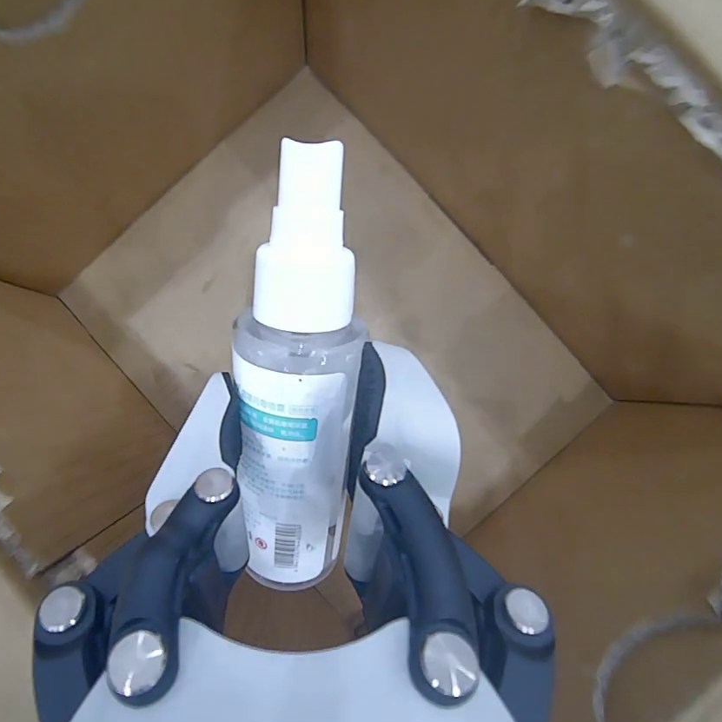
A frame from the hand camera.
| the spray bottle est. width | 1.3 inches |
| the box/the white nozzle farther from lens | the box |
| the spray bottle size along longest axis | 5.2 inches |
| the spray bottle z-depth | 4.2 inches |
